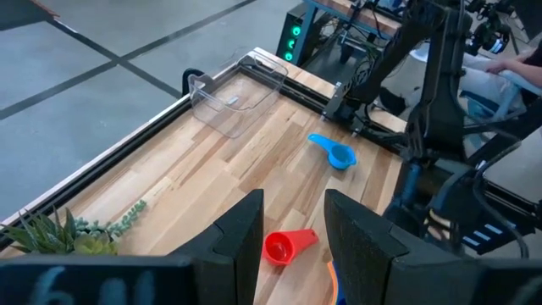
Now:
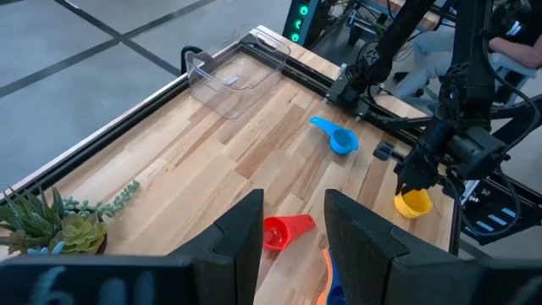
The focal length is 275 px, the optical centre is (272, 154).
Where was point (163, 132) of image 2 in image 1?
[168, 152]
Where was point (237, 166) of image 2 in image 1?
[240, 183]
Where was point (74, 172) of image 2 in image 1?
[82, 193]
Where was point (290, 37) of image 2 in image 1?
[284, 56]
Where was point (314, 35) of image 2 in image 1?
[307, 53]
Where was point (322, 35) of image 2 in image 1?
[315, 53]
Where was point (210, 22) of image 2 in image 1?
[206, 43]
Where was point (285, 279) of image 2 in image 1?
[291, 293]
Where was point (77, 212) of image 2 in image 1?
[88, 232]
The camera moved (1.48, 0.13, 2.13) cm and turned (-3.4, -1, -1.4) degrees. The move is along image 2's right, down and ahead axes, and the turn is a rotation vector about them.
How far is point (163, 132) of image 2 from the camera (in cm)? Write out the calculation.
Match in image 1: (168, 152)
Lens distortion: small
Without the rotation = (168, 152) rotated by (3.4, 1, 1.4) degrees = (173, 133)
Parallax in x = 173 - 163 = 10 px
Pixels from centre = 173 - 272 = -99 px
Depth = (focal length * move right - pixels from centre * move ahead) / parallax = (275 * 1.48 - (-99) * 2.13) / 10 = (407 - (-210.87)) / 10 = 617.87 / 10 = 61.8 cm
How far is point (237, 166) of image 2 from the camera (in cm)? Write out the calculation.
Match in image 1: (240, 183)
Lens distortion: small
Without the rotation = (240, 183) rotated by (3.4, 1, 1.4) degrees = (244, 166)
Parallax in x = 244 - 237 = 7 px, too small to triangulate
Depth: about 60.3 cm
